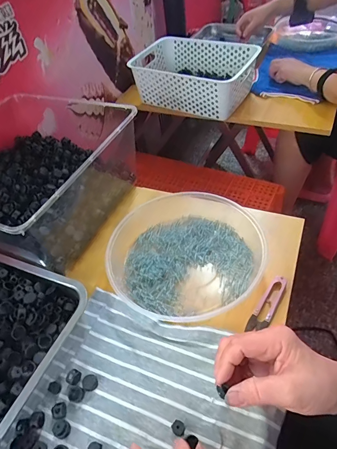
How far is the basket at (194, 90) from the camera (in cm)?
87.8
